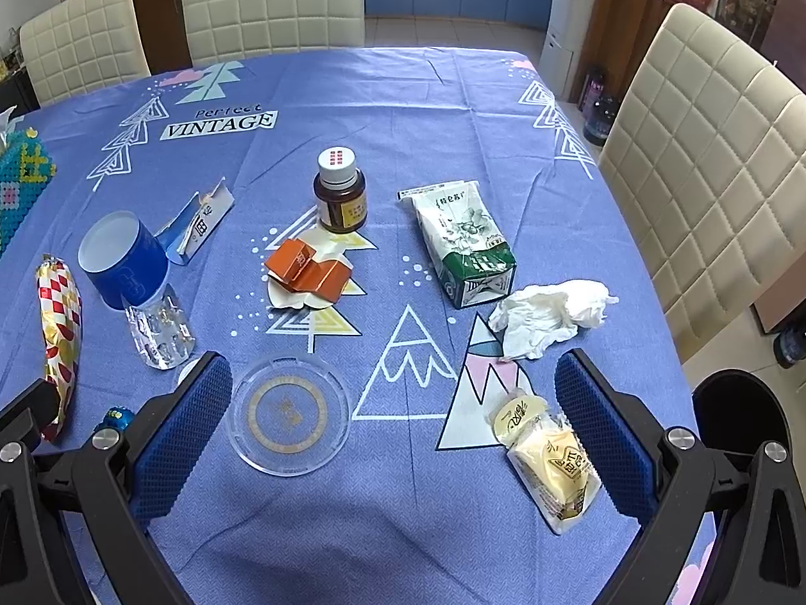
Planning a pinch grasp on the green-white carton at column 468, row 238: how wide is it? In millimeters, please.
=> 59 mm
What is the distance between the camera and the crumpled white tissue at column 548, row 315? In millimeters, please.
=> 277 mm
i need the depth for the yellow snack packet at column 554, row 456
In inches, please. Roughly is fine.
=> 8 in
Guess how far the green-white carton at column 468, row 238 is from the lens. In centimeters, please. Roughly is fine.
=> 31 cm
